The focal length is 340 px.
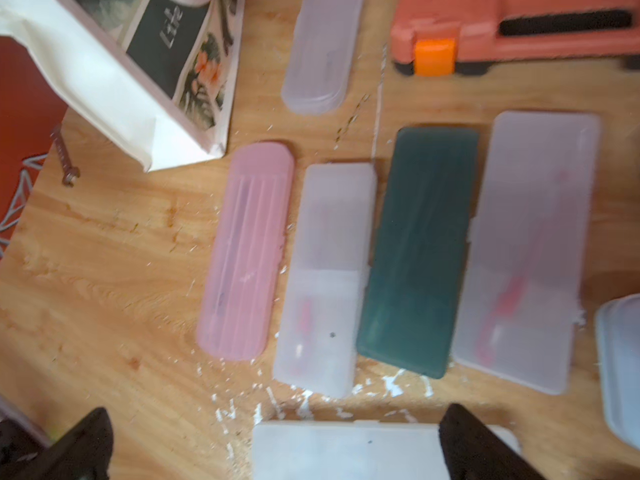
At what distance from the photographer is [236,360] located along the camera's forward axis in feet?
1.056

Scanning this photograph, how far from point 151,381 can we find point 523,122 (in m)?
0.430

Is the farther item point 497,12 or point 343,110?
point 343,110

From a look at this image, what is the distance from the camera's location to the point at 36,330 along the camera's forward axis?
42.9 cm

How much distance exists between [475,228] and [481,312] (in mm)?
62

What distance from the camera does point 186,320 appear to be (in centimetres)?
36.6

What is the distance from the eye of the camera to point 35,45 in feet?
0.884

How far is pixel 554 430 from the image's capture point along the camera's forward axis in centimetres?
25.6

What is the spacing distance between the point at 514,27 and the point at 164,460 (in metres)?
0.498

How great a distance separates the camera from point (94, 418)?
0.083 meters

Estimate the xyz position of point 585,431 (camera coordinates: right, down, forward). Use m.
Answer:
(0.175, 0.120, 0.252)

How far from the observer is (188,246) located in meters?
0.392

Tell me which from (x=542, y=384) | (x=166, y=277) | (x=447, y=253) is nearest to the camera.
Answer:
(x=542, y=384)

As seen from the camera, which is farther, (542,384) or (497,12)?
(497,12)

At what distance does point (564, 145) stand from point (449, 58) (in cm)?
11.7

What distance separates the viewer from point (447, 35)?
1.001ft

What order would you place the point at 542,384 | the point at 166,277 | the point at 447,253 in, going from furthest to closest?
the point at 166,277
the point at 447,253
the point at 542,384

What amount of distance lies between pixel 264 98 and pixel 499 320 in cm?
33.6

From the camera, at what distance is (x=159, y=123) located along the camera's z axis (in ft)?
1.147

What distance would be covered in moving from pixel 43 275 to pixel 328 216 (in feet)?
1.474

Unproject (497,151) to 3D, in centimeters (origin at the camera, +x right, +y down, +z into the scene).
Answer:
(14.3, -6.8, 29.6)

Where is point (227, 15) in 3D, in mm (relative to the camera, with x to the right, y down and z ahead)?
(-130, -290, 446)

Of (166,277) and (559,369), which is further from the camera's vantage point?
(166,277)
